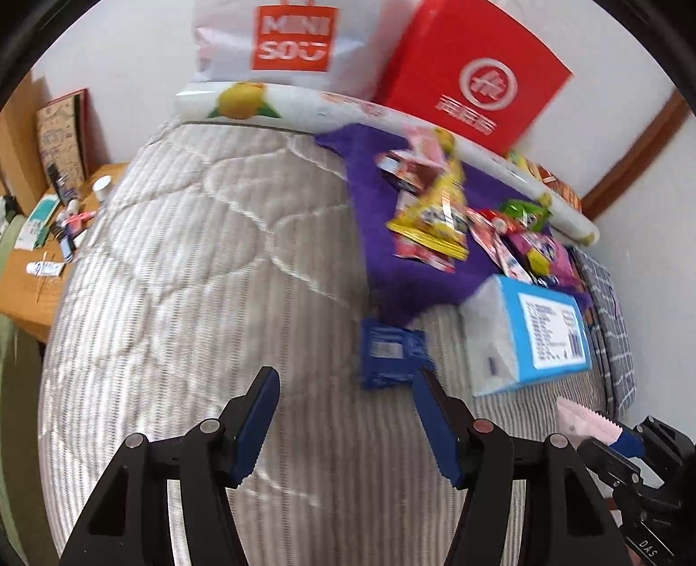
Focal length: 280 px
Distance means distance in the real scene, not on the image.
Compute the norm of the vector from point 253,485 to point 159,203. 23 cm
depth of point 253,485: 12 cm
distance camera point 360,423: 16 cm
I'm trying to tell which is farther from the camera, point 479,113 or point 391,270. point 479,113
